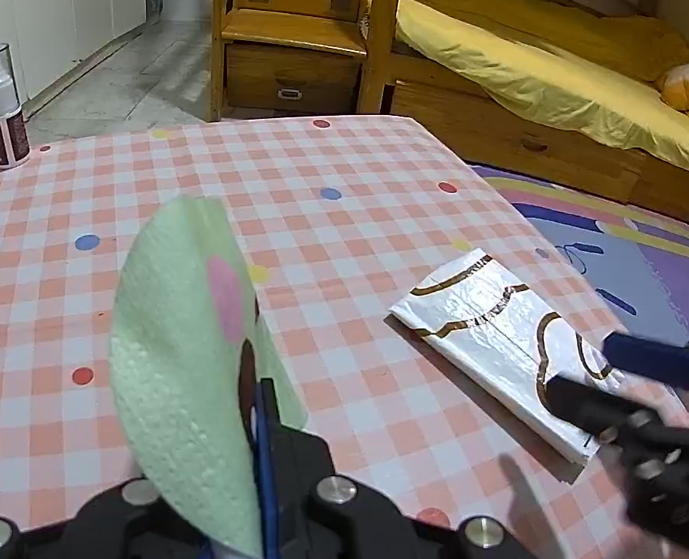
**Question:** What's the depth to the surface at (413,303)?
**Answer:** 24.3 centimetres

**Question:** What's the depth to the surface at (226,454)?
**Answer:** 6.8 centimetres

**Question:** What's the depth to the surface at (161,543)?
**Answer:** 6.1 centimetres

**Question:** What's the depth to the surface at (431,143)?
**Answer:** 42.4 centimetres

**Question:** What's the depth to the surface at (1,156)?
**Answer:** 27.7 centimetres

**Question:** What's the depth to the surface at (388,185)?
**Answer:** 34.4 centimetres

